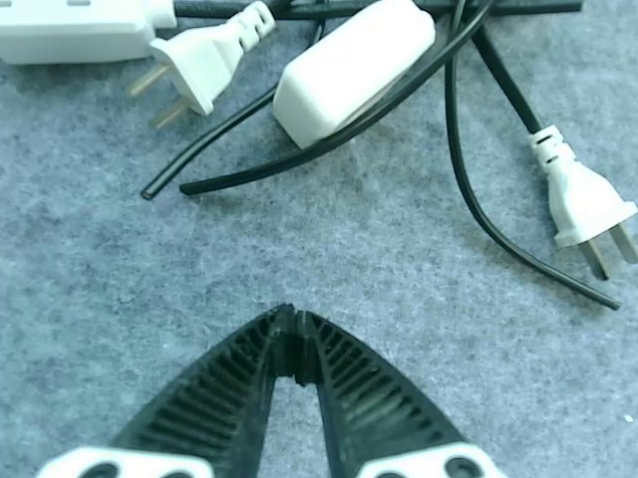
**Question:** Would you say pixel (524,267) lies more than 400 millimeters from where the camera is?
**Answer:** Nope.

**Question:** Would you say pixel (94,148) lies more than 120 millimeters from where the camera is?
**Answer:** Yep.

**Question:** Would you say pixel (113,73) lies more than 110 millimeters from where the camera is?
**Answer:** Yep.

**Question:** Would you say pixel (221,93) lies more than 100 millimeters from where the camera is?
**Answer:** Yep.

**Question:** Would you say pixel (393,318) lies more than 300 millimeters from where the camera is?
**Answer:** Nope.

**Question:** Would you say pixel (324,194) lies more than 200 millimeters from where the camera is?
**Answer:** Nope.

